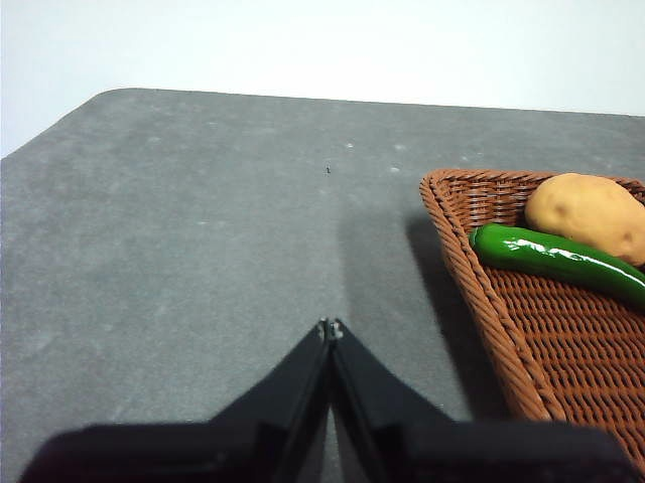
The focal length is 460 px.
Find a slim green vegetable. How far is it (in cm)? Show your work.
Location: (505, 247)
Edges: (555, 277), (567, 239)
Size in pixels = √((567 − 555)² + (277 − 239)²) = 40 px
Real size ≈ 2.9 cm
Distance from the camera = focal length × real size / size in pixels = 460 × 2.9 / 40 = 33.4 cm
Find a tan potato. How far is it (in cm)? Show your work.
Location: (590, 210)
Edges: (582, 243), (605, 178)
Size in pixels = √((605 − 582)² + (243 − 178)²) = 69 px
Real size ≈ 5.3 cm
Distance from the camera = focal length × real size / size in pixels = 460 × 5.3 / 69 = 35.3 cm
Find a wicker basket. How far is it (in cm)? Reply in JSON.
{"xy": [565, 346], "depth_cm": 28.2}
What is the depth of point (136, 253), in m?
0.354
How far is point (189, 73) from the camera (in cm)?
70.1
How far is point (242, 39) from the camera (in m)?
0.680
